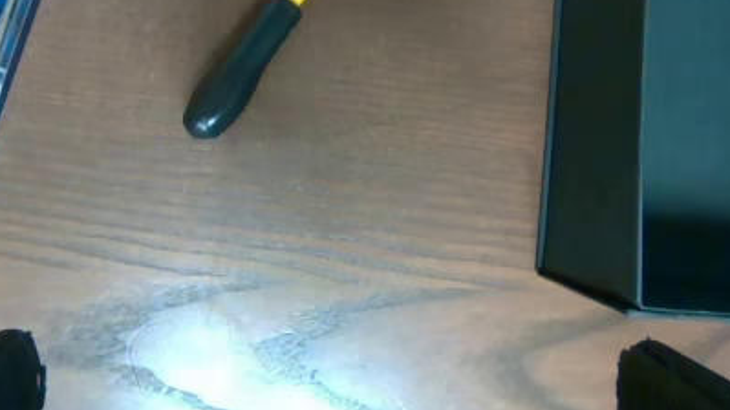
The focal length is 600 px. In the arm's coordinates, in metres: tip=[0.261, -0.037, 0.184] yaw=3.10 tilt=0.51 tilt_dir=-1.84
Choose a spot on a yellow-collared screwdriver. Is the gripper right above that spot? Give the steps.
Yellow-collared screwdriver: at (222, 96)
Where the gripper would land: (280, 244)
Error right in the image ≈ -0.028 m
Error up in the image ≈ 0.069 m
Image right, in the arm's axes = (cos(yaw), sin(yaw)) = (cos(3.10), sin(3.10)) = (-0.999, 0.042)
Image up, in the arm's axes = (-sin(yaw), cos(yaw)) = (-0.042, -0.999)
Move = error right · image right + error up · image up = -0.028 · (-0.999, 0.042) + 0.069 · (-0.042, -0.999) = (0.025, -0.070) m
Target = tip + move = (0.261, -0.037) + (0.025, -0.070) = (0.286, -0.107) m
Distance to move = √(0.025² + (-0.070)²) = 0.074 m
Lined up (within 0.02 m)? 0.074 ≥ 0.02, so no
